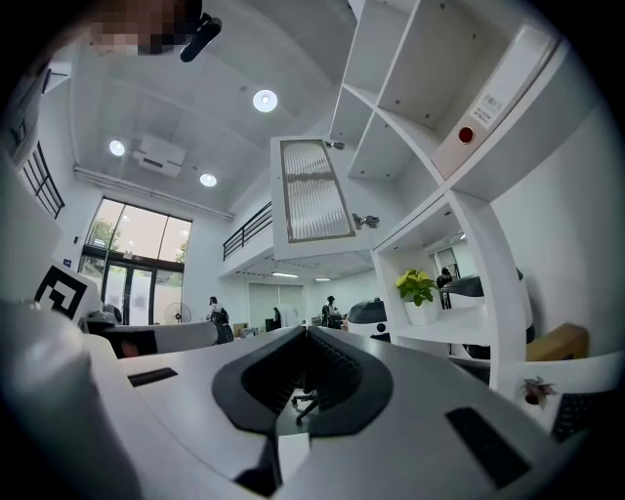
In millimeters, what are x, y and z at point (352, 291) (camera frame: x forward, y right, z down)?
(5947, 1723, 1583)

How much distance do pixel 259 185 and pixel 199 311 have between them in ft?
14.340

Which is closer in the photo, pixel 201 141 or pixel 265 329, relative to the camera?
pixel 201 141

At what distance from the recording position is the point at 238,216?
4.935 metres

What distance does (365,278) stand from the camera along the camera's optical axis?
576.4 centimetres

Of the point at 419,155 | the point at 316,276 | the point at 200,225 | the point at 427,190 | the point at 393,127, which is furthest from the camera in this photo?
the point at 316,276

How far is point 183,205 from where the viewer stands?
4.242 meters

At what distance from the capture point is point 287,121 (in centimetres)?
311.7

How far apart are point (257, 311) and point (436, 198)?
19.522ft

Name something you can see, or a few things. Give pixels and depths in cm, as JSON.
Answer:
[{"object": "door", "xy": [315, 190], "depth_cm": 50.4}]

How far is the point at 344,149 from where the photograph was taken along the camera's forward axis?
621mm

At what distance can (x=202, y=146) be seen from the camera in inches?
123.42

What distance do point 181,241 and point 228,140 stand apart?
3592mm

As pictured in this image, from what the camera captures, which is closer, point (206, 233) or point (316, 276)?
point (206, 233)

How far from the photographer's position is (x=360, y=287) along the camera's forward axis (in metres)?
5.789

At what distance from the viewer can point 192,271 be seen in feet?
13.251

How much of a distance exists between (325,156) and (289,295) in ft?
20.574

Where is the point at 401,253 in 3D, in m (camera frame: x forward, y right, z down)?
(0.423, 0.287, -0.001)
